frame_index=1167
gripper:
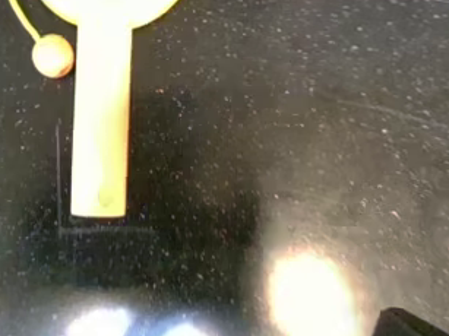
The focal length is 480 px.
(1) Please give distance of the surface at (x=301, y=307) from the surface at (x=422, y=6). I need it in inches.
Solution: 3.8 inches.
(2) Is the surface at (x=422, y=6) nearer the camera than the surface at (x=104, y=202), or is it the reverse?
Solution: The surface at (x=104, y=202).
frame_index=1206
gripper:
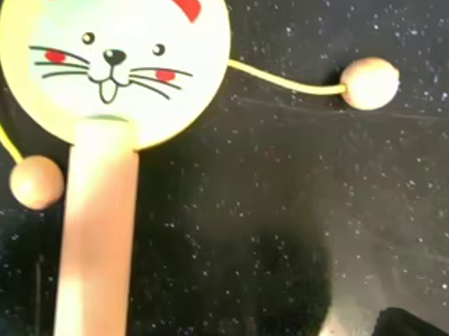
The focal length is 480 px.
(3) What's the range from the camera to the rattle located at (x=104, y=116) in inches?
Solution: 3.6 inches.
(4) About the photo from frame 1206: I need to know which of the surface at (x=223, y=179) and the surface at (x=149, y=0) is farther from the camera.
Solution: The surface at (x=223, y=179).
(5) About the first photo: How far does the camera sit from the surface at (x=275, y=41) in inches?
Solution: 5.7 inches.
